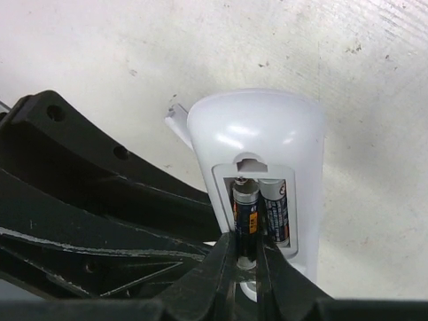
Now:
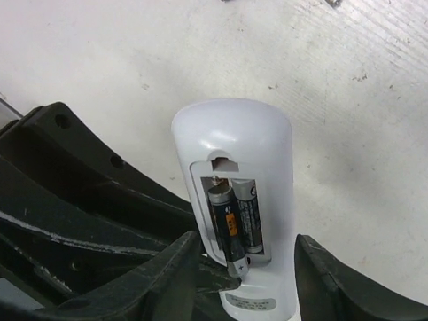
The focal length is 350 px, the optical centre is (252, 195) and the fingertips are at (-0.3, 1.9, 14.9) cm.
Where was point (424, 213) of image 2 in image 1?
[426, 188]
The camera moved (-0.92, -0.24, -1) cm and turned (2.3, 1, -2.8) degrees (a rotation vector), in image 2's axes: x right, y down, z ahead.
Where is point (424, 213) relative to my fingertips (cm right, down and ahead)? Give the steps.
Match in image 1: (426, 188)
Lens distortion: small
Without the rotation = (426, 188) rotated by (-2.3, -1, 2.8) degrees = (418, 210)
Parallax in x = 418 - 424 = -6 px, too small to triangulate
Depth ≈ 31.6 cm
Right of the camera = (x - centre x) × depth / focal length = (424 - 252) × 31.6 / 350 = 15.5 cm
Down from the camera = (y - centre y) × depth / focal length = (213 - 195) × 31.6 / 350 = 1.6 cm
From the fingertips = (right, down, depth) - fingertips = (15.5, 1.6, 31.6) - (-0.3, 1.9, 14.9) = (15.8, -0.3, 16.7) cm
If I closed now, would that point be between the fingertips? no
